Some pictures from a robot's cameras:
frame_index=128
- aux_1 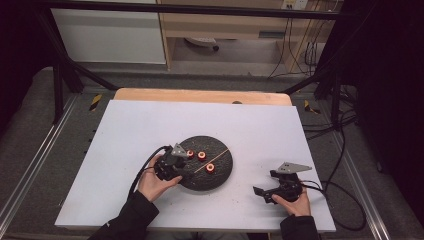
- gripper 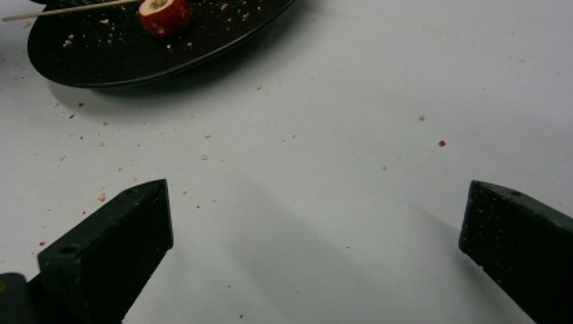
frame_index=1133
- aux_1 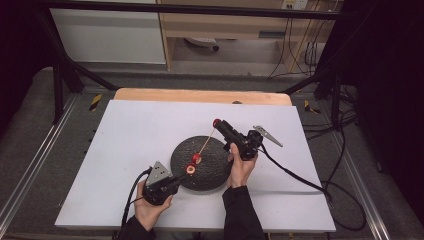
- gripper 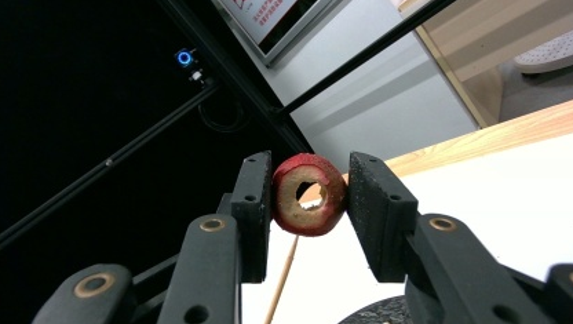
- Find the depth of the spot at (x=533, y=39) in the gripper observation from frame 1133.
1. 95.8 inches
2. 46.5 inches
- 2.
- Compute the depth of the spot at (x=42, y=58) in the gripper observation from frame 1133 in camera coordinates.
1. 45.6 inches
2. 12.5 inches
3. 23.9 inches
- 1.
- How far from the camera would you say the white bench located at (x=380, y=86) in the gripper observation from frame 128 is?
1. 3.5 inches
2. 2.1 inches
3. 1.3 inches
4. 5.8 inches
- 4.
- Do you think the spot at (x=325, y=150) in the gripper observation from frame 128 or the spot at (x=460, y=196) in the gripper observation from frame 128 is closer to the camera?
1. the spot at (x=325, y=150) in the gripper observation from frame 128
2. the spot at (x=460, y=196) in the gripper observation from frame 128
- 2.
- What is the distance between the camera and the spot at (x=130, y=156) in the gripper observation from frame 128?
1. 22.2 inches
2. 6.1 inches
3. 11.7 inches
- 2.
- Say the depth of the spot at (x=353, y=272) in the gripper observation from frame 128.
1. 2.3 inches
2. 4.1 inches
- 2.
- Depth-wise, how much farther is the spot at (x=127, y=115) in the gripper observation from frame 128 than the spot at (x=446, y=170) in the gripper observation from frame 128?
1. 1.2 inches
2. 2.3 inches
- 2.
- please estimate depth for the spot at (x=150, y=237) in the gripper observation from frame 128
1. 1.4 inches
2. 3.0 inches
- 2.
